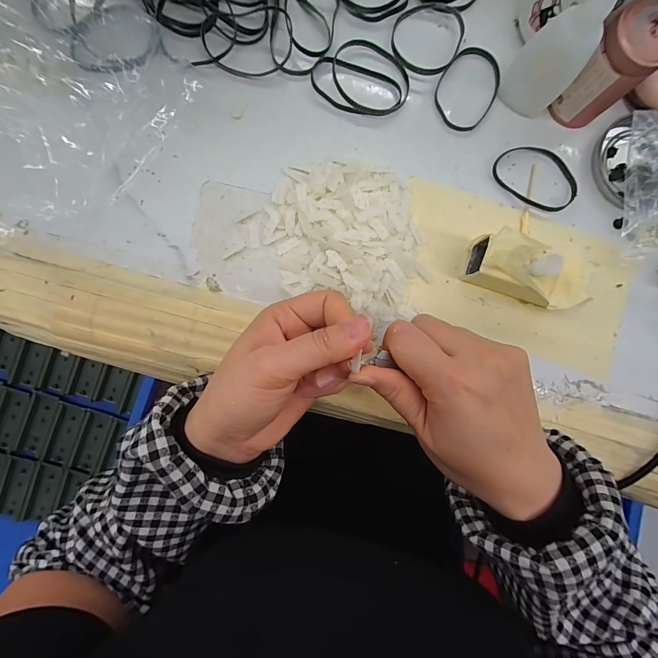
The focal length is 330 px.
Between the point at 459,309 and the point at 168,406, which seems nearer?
the point at 168,406

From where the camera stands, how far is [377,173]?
0.850 ft

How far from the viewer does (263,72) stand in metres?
0.261

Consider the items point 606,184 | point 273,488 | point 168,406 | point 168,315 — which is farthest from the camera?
point 606,184

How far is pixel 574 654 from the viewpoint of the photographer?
22.8cm

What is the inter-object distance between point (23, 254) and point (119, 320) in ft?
0.294

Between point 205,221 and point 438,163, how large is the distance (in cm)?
19.4

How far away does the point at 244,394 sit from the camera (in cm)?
16.6

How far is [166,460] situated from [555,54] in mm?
358

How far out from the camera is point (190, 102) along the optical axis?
252mm

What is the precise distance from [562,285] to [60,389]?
67.1 centimetres

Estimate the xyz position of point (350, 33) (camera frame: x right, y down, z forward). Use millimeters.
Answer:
(17, -238, 262)

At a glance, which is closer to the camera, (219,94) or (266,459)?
(266,459)

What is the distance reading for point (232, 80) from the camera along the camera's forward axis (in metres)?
0.258

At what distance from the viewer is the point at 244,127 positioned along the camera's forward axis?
0.861 feet

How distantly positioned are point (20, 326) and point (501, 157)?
1.330 feet

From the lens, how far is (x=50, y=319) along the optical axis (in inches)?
9.61

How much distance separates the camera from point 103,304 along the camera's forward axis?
0.245 meters

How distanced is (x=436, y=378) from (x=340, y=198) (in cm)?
15.6

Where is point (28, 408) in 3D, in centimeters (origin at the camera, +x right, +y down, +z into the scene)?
(-47.7, 12.5, 51.6)

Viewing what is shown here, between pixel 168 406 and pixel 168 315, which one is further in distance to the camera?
pixel 168 315

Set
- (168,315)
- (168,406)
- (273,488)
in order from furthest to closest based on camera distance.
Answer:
(168,315) > (273,488) > (168,406)

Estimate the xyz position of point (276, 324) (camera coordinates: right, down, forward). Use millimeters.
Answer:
(-31, -3, 195)
